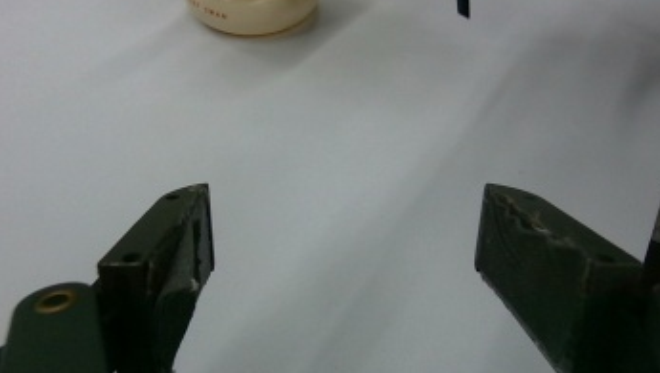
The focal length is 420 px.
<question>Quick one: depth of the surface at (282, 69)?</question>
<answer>11.0 inches.</answer>
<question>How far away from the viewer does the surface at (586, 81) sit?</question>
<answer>11.4 inches.</answer>
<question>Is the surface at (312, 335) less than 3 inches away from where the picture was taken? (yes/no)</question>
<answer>No.</answer>
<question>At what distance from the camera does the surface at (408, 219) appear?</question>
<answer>8.4 inches.</answer>
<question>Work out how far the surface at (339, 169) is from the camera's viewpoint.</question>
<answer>9.0 inches.</answer>
